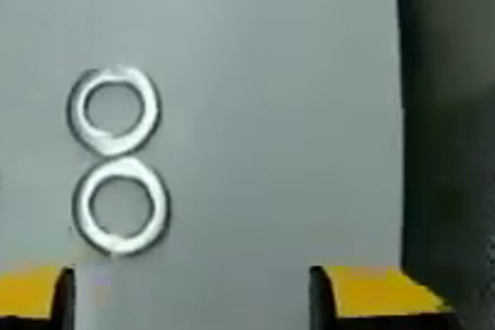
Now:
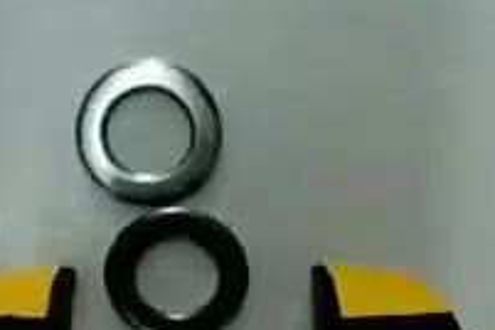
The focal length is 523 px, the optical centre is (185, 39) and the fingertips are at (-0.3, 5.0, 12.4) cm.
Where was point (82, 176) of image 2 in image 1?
[67, 135]
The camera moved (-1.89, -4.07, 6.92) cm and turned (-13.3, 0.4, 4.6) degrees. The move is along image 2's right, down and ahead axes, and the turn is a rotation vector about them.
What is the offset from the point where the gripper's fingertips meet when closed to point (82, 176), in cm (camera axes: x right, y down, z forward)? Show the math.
Match in image 1: (67, 135)
Lens distortion: small
Without the rotation = (67, 135) rotated by (13.3, -0.4, -4.6) degrees = (68, 22)
Disparity in y = 22 - 176 = -154 px
Pixels from centre = 22 - 39 = -17 px
Depth = (focal length * move down - pixels from centre * move ahead) / disparity = (523 * (-4.07) - (-17) * 6.92) / (-154) = (-2128.61 - (-117.64)) / (-154) = -2010.97 / (-154) = 13.1 cm
Right of the camera ~ -2.7 cm
Down from the camera ~ 3.6 cm
From the fingertips = (right, down, depth) - fingertips = (-2.7, 3.6, 13.1) - (-0.3, 5.0, 12.4) = (-2.4, -1.4, 0.7) cm
Would the fingertips close on that exact spot? maybe
